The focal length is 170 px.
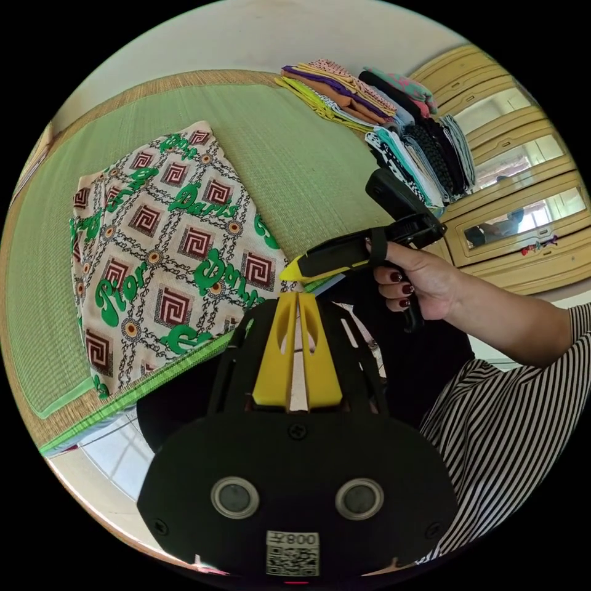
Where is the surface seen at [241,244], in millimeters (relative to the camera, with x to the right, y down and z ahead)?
(-84, -85, 242)

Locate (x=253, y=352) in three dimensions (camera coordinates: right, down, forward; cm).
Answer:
(-2.1, 2.4, 8.0)

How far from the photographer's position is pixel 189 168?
0.696 ft

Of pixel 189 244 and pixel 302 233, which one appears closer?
pixel 189 244

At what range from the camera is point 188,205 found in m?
0.212

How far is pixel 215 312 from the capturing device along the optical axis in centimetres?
21.0

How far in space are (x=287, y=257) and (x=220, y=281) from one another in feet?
0.374

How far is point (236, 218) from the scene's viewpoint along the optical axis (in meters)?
0.244

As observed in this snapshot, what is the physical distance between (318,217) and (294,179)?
0.343 feet

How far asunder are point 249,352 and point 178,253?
204 mm

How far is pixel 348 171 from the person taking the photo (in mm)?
421

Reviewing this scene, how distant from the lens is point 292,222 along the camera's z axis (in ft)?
0.976

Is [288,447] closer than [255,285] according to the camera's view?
Yes

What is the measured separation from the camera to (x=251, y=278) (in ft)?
0.787

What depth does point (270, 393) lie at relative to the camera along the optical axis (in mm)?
64

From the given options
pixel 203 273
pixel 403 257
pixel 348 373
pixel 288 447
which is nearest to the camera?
pixel 288 447

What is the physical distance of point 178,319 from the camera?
0.187 metres

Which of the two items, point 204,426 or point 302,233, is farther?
point 302,233

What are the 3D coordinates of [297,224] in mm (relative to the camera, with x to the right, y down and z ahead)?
(-1, -142, 303)

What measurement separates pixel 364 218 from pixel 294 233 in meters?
0.216

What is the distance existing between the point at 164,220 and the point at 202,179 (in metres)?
0.097

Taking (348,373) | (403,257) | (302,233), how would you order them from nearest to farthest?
(348,373) → (403,257) → (302,233)

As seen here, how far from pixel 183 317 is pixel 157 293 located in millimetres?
48
